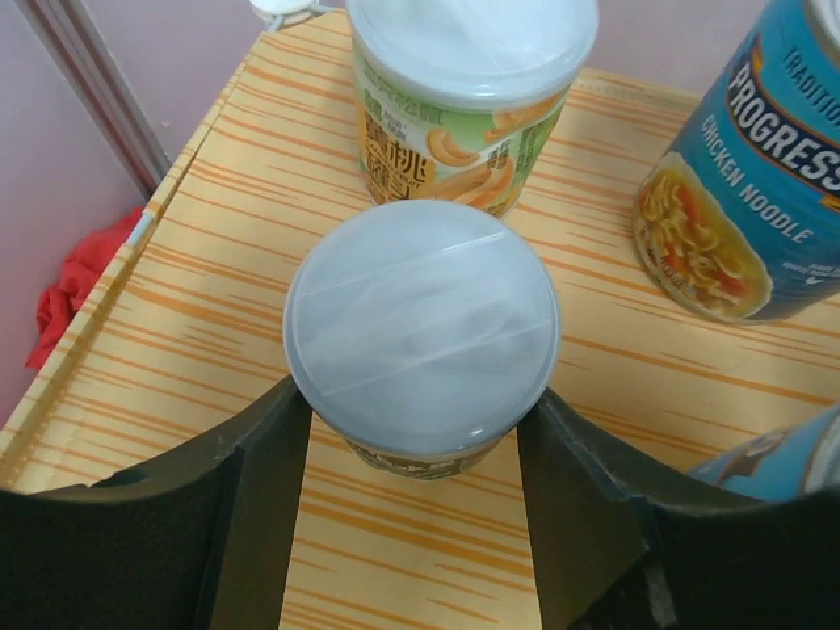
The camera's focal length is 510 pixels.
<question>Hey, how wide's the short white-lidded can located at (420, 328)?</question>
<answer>6 cm</answer>
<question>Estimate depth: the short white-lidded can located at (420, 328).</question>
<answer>11 cm</answer>
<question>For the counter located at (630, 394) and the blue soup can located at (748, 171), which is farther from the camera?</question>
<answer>the counter</answer>
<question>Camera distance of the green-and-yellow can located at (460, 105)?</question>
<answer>14 cm</answer>
